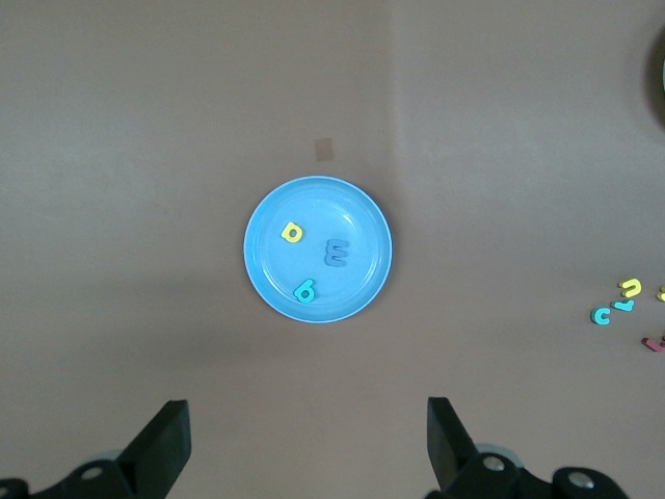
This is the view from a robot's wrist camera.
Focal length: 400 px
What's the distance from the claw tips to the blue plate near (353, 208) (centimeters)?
40.4

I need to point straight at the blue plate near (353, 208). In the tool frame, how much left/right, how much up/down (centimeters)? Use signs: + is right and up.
3.4, 9.0

